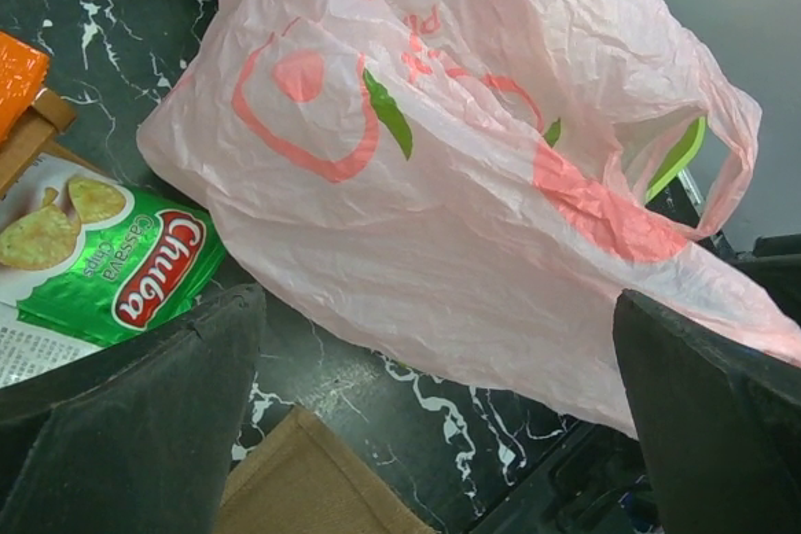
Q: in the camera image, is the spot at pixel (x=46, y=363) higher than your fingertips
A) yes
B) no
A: B) no
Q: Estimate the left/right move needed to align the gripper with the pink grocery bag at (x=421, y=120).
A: 0.3 in left
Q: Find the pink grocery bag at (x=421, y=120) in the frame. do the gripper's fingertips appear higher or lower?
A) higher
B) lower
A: B) lower
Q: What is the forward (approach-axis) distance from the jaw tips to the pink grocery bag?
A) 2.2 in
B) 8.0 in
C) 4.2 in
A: C) 4.2 in
